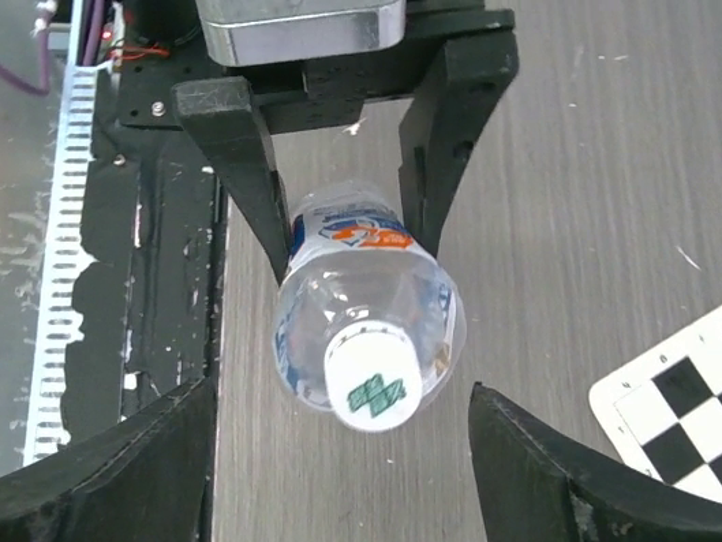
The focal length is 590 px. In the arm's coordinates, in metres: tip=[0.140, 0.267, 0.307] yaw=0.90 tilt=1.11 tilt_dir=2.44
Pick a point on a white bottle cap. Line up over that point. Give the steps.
White bottle cap: at (369, 361)
Spot straight below the gripper: (333, 409)
Gap right in the image: about 0.011 m
Gap up in the image: about 0.014 m
Image right, in the arm's axes = (cos(yaw), sin(yaw)) = (cos(0.90), sin(0.90)) = (0.622, 0.783)
Image up, in the arm's axes = (-sin(yaw), cos(yaw)) = (-0.783, 0.622)
Move = gap right * image right + gap up * image up = 0.011 * (0.622, 0.783) + 0.014 * (-0.783, 0.622) = (-0.004, 0.017) m
Goal = tip + move = (0.140, 0.267) + (-0.004, 0.017) = (0.136, 0.284) m
Length of the move = sqrt((-0.004)^2 + 0.017^2) = 0.017 m
Lined up already (within 0.02 m)? 0.017 < 0.02, so yes
